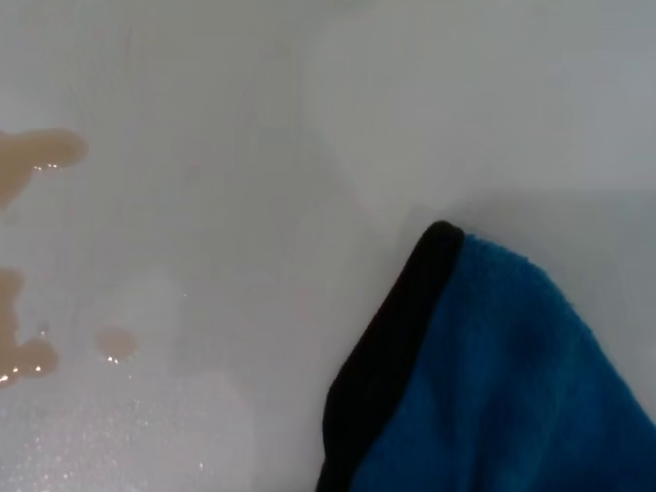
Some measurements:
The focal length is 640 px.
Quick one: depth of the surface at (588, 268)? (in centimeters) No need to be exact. 21 centimeters.
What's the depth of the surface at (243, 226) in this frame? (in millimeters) 207 millimeters.
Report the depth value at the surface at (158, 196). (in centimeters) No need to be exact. 21 centimeters.
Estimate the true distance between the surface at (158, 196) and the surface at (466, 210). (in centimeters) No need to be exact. 10 centimeters.
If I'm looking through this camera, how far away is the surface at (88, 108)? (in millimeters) 207 millimeters.
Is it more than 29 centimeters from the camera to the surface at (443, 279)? No.
